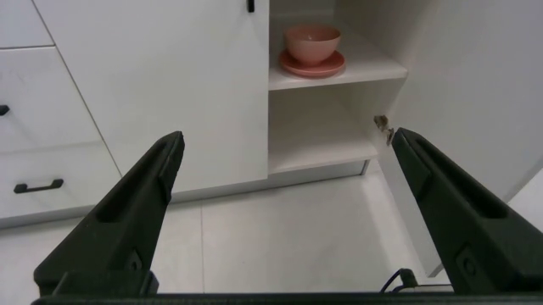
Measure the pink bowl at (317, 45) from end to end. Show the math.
Actual size ≈ 12.6 cm
Endpoints: (286, 45), (337, 45)
Apparent size = 337 − 286 = 51 px
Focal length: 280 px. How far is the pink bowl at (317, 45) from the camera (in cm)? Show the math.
Depth = focal length × actual size ÷ apparent size = 280 × 12.6 ÷ 51 = 69.2 cm
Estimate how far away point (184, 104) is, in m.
0.627
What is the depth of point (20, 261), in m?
0.737
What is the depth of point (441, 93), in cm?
63.7
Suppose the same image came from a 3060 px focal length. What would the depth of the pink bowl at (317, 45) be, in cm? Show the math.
Depth = focal length × actual size ÷ apparent size = 3060 × 12.6 ÷ 51 = 756.0 cm
